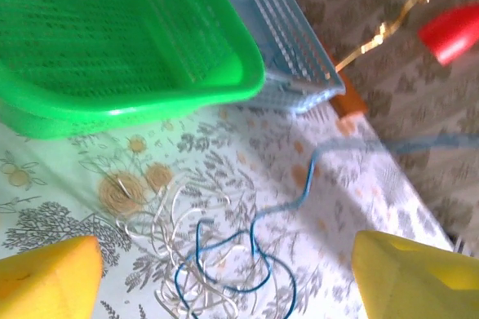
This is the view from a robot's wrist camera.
To drag the green basket seen at (88, 34) away from the centre of the photo, which way should it be pulled, right or left? Answer: left
If the gripper is at the image centre, which way, right or left, must it move in the image to reach the green basket seen at (88, 34)? Answer: left
